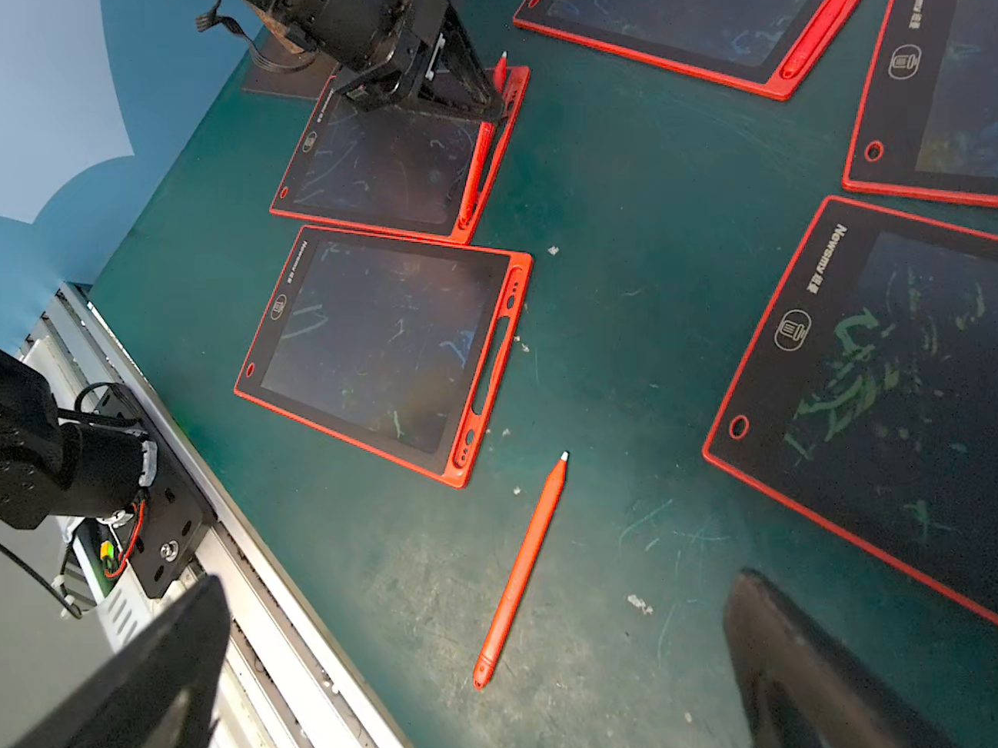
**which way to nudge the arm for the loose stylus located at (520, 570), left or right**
right

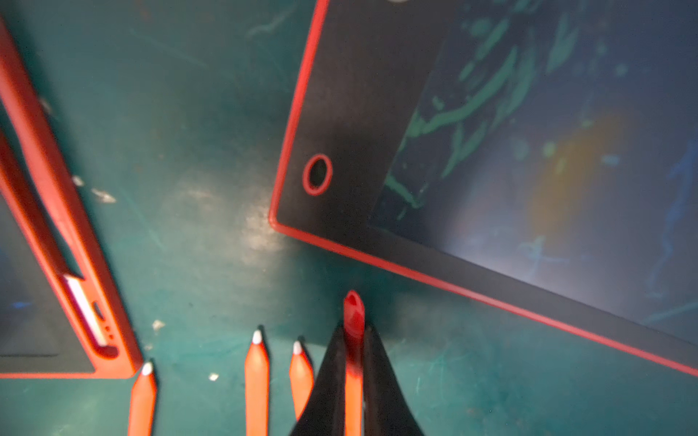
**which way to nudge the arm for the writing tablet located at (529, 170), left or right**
right

